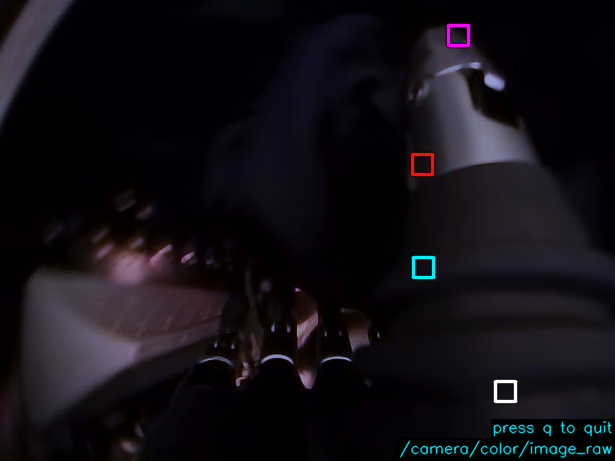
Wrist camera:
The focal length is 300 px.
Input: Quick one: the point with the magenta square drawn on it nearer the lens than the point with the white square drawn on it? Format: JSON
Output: {"value": false}
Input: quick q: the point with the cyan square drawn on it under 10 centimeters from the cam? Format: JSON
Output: {"value": true}
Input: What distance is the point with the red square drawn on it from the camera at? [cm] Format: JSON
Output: {"value_cm": 8.1}
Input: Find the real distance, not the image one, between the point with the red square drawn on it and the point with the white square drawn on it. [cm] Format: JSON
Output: {"value_cm": 5.4}
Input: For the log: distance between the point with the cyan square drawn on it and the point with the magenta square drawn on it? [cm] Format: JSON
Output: {"value_cm": 7.8}
